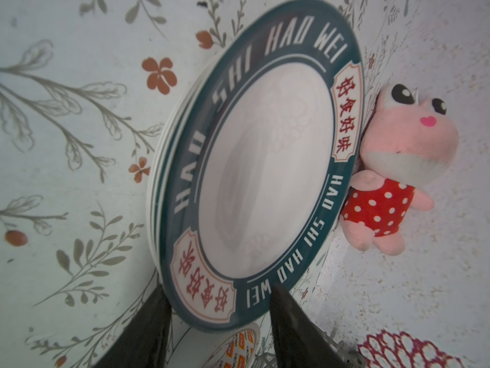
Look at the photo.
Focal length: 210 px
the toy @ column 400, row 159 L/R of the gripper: right
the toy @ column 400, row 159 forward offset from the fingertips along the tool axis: 167mm
